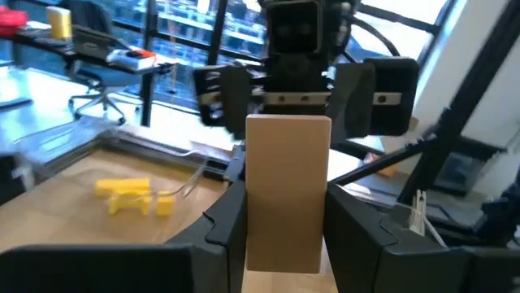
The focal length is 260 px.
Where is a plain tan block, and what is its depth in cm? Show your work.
Position in the image: (288, 138)
Edge pixels: (282, 271), (289, 115)
Apparent size = √((289 - 282)² + (271 - 115)²) = 156 px
Real size ≈ 5.9 cm
Distance = focal length × real size / apparent size = 260 × 5.9 / 156 = 9.8 cm
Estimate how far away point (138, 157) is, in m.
0.64
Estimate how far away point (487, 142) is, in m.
2.94
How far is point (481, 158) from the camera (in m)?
2.96
